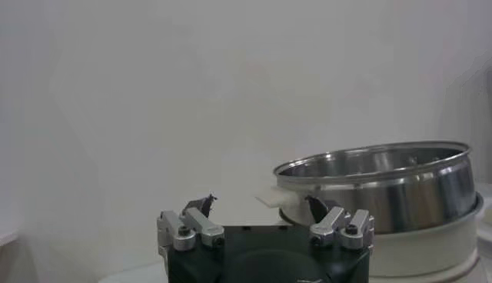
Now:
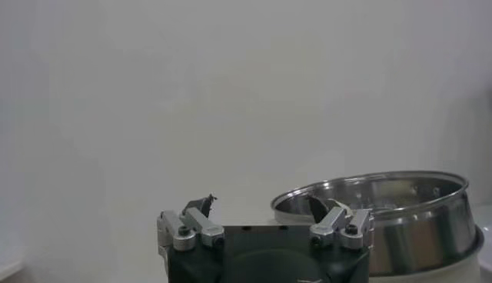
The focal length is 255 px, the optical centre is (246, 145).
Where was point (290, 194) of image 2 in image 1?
[292, 164]
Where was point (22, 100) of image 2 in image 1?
[15, 69]
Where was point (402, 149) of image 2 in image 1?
[401, 127]
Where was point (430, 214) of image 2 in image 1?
[431, 175]
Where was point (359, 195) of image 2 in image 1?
[361, 164]
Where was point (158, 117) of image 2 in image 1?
[157, 89]
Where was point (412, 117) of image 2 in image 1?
[412, 95]
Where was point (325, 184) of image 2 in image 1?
[327, 156]
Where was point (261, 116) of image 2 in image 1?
[261, 91]
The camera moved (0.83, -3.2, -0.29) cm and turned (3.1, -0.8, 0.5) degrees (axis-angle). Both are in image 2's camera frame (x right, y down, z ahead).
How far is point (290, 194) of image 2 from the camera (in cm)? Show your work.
In image 1: (292, 164)
Lens distortion: small
Corrected for the turn = (292, 164) rotated by (-3.1, 0.8, -0.5) degrees = (296, 178)
Shift in y = 178 - 194 = -16 px
Pixels from centre = 178 - 145 = 33 px
Depth = (focal length × move down - pixels from centre × move ahead) / shift = (255 × (-3.2) - 33 × (-0.29)) / (-16) = (-816 - (-9.57)) / (-16) = -806.43 / (-16) = 50.4 cm
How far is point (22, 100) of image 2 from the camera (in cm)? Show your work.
In image 1: (15, 69)
Lens distortion: small
Corrected for the turn = (15, 69) rotated by (-3.1, 0.8, -0.5) degrees = (24, 87)
Shift in y = 87 - 100 = -13 px
Pixels from centre = 87 - 145 = -58 px
Depth = (focal length × move down - pixels from centre × move ahead) / shift = (255 × (-3.2) - (-58) × (-0.29)) / (-13) = (-816 - 16.82) / (-13) = -832.82 / (-13) = 64.1 cm
